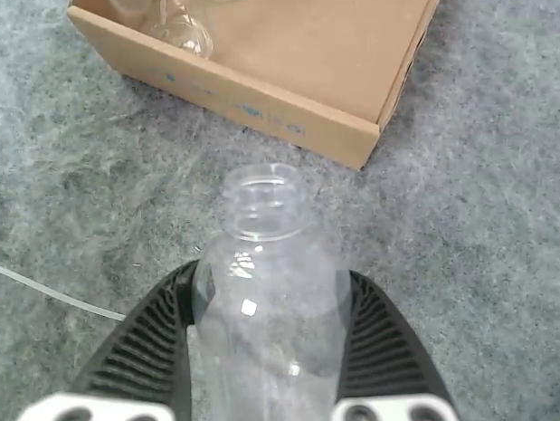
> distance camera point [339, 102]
242 mm
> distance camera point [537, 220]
228 mm
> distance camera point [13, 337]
216 mm
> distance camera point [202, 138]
238 mm
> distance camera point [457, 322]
219 mm
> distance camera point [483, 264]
224 mm
